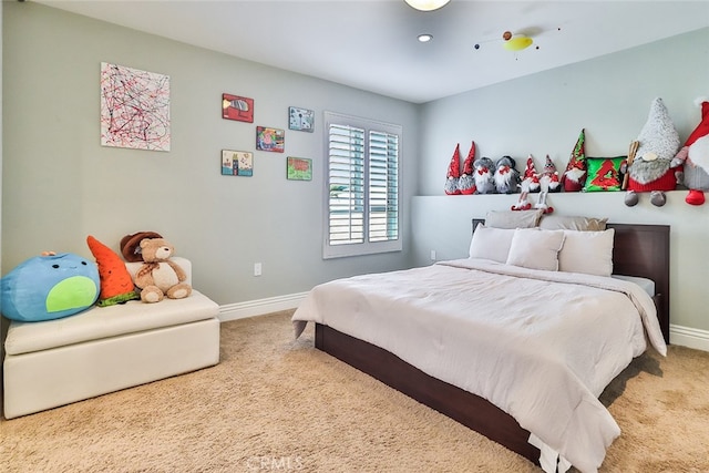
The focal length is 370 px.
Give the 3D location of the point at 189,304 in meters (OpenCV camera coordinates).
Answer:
(-1.11, 0.46, 2.49)

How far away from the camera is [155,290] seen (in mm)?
2506

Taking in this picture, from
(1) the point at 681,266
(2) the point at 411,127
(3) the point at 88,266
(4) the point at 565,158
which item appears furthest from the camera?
(2) the point at 411,127

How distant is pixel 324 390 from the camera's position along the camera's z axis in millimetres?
2162

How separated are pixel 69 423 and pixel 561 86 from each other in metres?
4.56

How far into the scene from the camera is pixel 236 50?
10.8 feet

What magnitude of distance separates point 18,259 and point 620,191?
473cm

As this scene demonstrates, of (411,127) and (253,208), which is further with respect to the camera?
(411,127)

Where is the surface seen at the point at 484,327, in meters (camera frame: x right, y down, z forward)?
(0.61, 0.43, 1.75)

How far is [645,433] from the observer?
1752 millimetres

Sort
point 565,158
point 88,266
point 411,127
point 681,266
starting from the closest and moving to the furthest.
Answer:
point 88,266 → point 681,266 → point 565,158 → point 411,127

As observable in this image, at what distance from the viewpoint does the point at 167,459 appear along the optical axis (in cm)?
157

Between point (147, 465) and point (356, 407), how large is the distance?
3.20 feet

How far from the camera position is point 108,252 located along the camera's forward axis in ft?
8.20

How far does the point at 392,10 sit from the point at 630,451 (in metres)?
2.87

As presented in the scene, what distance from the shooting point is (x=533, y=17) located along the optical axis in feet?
8.80

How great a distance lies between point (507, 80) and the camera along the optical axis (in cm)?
404

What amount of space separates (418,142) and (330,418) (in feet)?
13.1

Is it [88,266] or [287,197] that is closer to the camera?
[88,266]

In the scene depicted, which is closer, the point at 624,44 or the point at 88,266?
the point at 88,266

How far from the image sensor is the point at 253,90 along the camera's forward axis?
3.56 meters

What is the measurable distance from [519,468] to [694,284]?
2458 mm

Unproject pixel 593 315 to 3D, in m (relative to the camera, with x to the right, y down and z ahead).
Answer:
(1.23, 0.41, 1.91)
